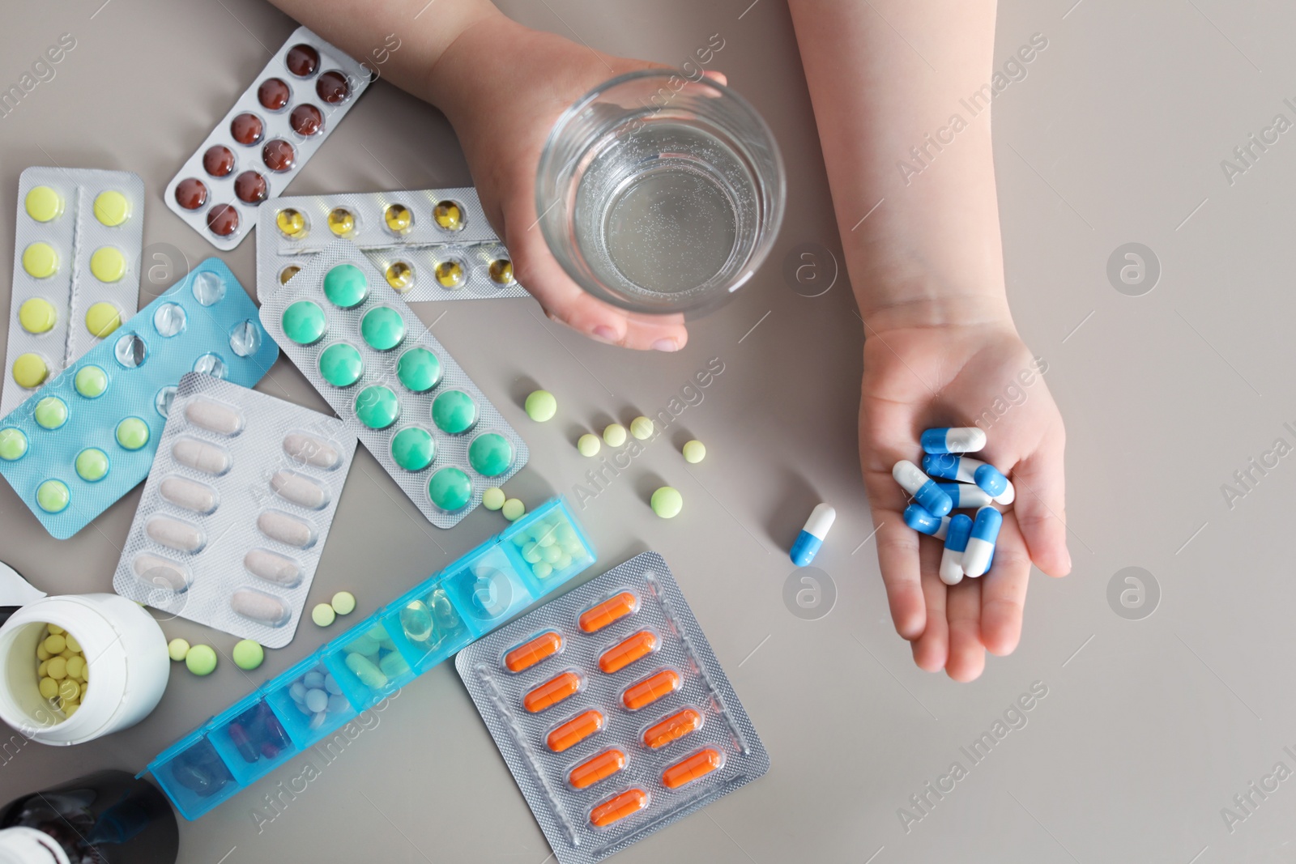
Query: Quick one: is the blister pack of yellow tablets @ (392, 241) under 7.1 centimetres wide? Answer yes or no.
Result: yes
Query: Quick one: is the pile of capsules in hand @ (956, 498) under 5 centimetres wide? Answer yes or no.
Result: yes
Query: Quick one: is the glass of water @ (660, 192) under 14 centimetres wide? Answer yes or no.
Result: yes
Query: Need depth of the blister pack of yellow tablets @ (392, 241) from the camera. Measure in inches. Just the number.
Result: 13.4
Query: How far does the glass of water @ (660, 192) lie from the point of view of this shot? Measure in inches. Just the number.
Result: 12.4
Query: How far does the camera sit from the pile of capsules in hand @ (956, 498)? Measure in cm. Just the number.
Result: 31.4
